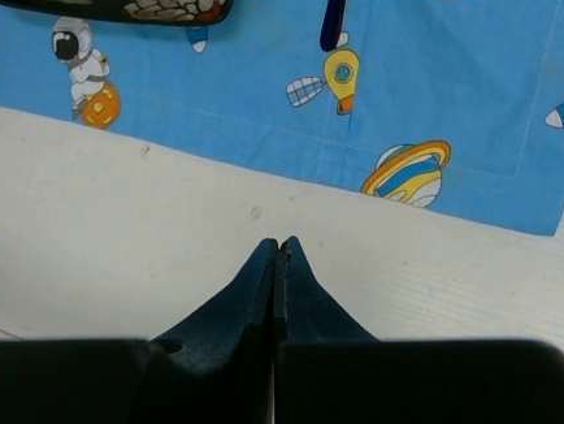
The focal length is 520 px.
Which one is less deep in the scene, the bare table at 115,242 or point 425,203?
point 425,203
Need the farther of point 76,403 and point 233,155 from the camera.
point 233,155
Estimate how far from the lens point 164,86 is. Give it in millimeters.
338 millimetres
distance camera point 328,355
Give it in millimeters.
33 millimetres
